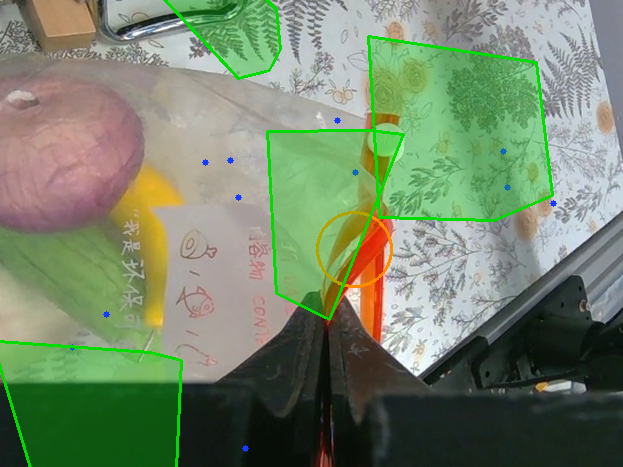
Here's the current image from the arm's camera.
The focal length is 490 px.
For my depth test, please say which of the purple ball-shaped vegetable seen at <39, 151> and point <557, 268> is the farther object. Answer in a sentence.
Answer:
Of the purple ball-shaped vegetable seen at <39, 151> and point <557, 268>, the more remote from the camera is point <557, 268>.
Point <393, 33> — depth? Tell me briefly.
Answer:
The z-distance from the camera to point <393, 33> is 418 mm.
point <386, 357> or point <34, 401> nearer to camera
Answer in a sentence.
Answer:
Between point <34, 401> and point <386, 357>, the nearer to the camera turns out to be point <34, 401>.
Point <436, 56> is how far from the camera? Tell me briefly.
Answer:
Point <436, 56> is at a depth of 446 mm.
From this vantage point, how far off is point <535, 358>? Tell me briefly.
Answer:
Looking through the camera, point <535, 358> is about 480 mm away.
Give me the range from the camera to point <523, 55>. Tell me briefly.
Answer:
Point <523, 55> is at a depth of 515 mm.
